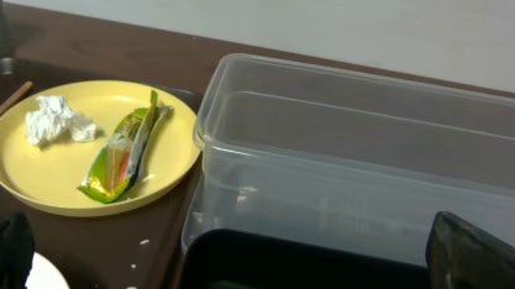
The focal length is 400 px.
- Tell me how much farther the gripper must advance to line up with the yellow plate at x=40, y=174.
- 202 mm
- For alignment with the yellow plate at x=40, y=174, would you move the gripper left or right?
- Left
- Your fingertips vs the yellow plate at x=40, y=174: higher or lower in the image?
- Lower
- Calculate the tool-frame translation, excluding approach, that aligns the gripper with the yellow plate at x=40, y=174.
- 154 mm left / 123 mm down
